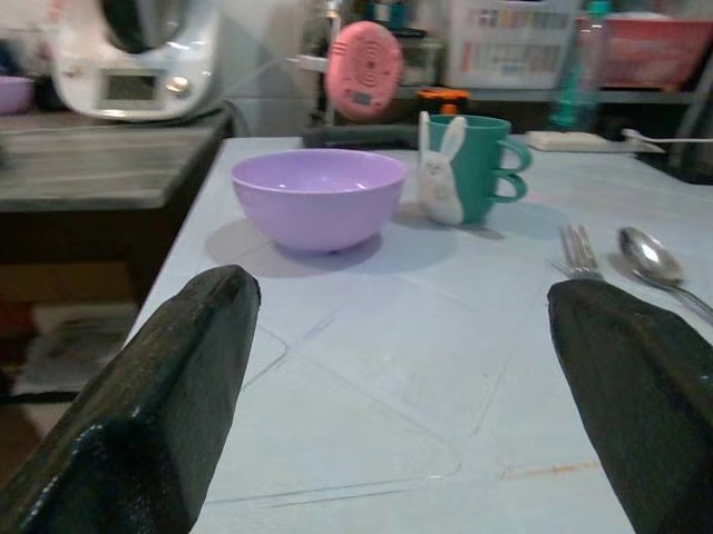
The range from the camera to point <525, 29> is 80.1 cm.
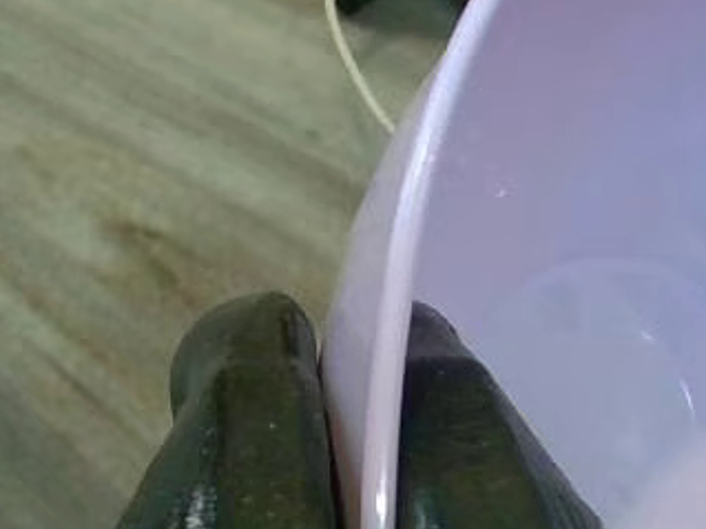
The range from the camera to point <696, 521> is 14.5 cm.
